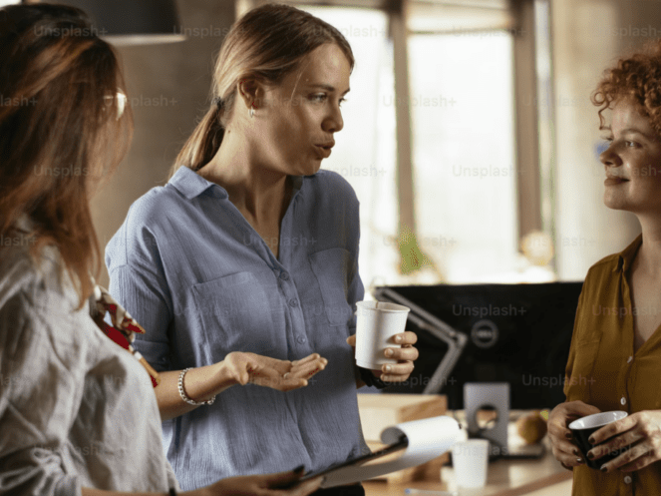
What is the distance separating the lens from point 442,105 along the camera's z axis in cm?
665

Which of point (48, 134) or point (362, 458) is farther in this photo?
point (362, 458)

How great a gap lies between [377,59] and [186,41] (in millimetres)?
1371

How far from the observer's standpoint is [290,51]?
2.09m

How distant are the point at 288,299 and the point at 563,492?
502 centimetres

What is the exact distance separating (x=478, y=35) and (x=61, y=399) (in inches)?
211

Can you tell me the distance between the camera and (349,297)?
2310 mm

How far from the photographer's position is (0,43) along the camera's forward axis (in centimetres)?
153

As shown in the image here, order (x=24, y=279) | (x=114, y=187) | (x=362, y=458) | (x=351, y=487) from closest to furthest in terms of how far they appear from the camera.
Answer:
(x=24, y=279)
(x=362, y=458)
(x=351, y=487)
(x=114, y=187)

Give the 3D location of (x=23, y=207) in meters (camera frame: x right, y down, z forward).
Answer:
(-0.32, -0.04, 1.48)

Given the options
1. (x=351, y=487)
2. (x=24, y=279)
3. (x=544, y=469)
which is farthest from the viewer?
(x=544, y=469)

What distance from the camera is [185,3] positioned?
18.4ft

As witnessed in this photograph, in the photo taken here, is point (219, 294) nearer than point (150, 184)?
Yes

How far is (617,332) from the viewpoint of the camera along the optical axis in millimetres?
1933

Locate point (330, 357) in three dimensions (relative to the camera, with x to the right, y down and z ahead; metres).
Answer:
(0.00, 0.17, 2.17)

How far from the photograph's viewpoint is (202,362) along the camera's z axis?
6.81 feet

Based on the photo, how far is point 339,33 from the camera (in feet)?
7.17

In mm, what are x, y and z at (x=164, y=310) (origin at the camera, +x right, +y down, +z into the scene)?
(-247, 93, 2079)

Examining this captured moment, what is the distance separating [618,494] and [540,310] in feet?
5.61

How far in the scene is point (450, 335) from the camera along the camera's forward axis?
11.8ft

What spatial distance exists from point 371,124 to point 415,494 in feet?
12.0

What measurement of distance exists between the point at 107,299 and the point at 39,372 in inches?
8.1

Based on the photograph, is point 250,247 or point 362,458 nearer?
point 362,458
